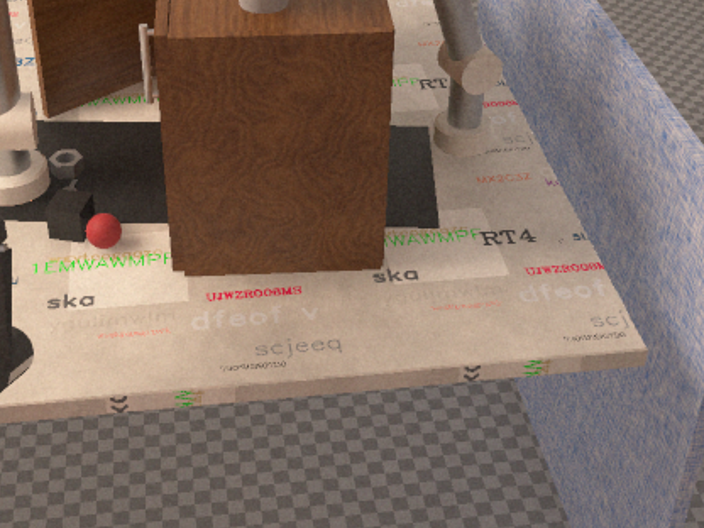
Find the depth of the block at (x=70, y=215). A rough figure will do.
I'd say 5 ft.
What's farther from the viewpoint: the spot at (x=17, y=19) or the nut at (x=66, y=165)?
The more distant is the spot at (x=17, y=19).
depth of the spot at (x=308, y=77)
A rough figure will do.
Roughly 4 ft from the viewpoint.
